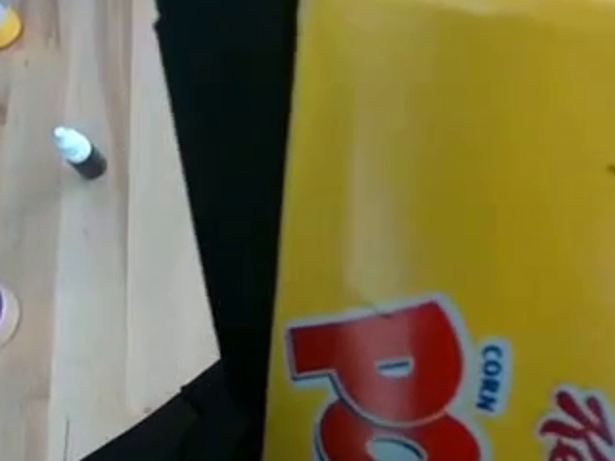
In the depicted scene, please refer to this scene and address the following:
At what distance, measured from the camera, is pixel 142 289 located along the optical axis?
1.280 ft

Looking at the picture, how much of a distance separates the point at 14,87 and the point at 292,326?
46.9 cm

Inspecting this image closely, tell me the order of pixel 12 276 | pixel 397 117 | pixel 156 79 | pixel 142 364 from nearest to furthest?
1. pixel 397 117
2. pixel 142 364
3. pixel 12 276
4. pixel 156 79

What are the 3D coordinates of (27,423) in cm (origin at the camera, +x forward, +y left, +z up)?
(36.9, 16.3, -11.3)

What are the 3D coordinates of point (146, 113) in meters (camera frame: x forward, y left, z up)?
(0.438, 0.111, 0.081)

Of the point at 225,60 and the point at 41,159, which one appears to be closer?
the point at 225,60

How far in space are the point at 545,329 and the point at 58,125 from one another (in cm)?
44.5

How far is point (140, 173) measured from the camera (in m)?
0.421

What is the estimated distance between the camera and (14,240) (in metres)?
0.414

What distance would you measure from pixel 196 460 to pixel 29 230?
395mm

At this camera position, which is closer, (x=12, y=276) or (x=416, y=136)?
(x=416, y=136)

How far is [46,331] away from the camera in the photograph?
1.273ft

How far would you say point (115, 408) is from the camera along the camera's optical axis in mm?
365

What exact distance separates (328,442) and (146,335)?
1.109 feet

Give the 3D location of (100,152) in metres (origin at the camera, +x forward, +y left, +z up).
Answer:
(0.430, 0.140, 0.053)

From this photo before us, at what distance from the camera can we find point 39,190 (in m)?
0.426

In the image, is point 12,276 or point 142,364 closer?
point 142,364

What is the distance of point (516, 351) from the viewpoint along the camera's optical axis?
0.053 meters

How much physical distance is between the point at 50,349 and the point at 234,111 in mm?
371

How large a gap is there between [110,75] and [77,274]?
14.9 cm

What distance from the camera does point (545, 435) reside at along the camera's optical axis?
5.4cm

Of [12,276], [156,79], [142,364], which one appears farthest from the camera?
[156,79]

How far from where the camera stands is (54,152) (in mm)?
436
